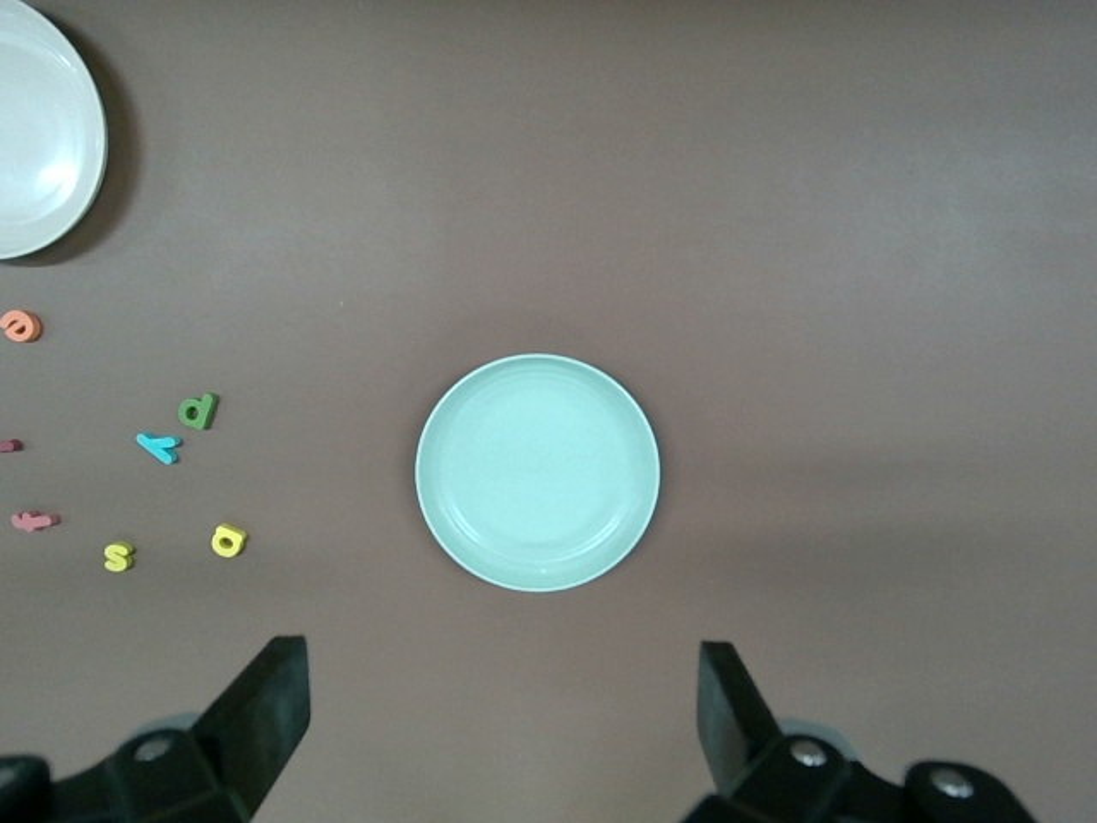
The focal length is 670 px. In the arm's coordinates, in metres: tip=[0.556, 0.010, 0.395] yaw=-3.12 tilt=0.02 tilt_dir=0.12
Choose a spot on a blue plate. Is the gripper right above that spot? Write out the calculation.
Blue plate: pixel (539, 455)
Where the gripper would land: (543, 430)
Gap right in the image ≈ -0.004 m
Gap up in the image ≈ -0.022 m
Image right, in the arm's axes = (cos(yaw), sin(yaw)) = (cos(-3.12), sin(-3.12)) = (-1.000, -0.022)
Image up, in the arm's axes = (-sin(yaw), cos(yaw)) = (0.022, -1.000)
Move = gap right × image right + gap up × image up = -0.004 × (-1.000, -0.022) + (-0.022) × (0.022, -1.000) = (0.004, 0.022) m
New position = tip + move = (0.556, 0.010) + (0.004, 0.022) = (0.560, 0.032) m
Distance to move = √(0.004² + 0.022²) = 0.022 m
Lined up (within 0.02 m)? 0.022 ≥ 0.02, so no
